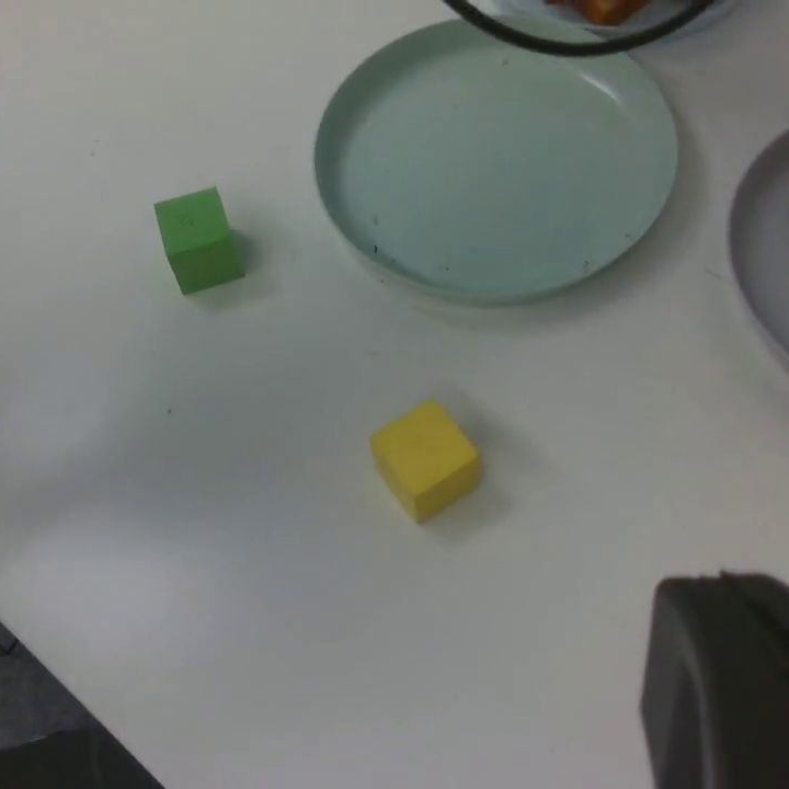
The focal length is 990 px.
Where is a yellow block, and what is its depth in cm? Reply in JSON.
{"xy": [421, 447], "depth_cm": 43.3}
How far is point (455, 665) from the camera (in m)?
0.423
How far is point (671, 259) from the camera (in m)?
0.502
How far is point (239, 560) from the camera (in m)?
0.456
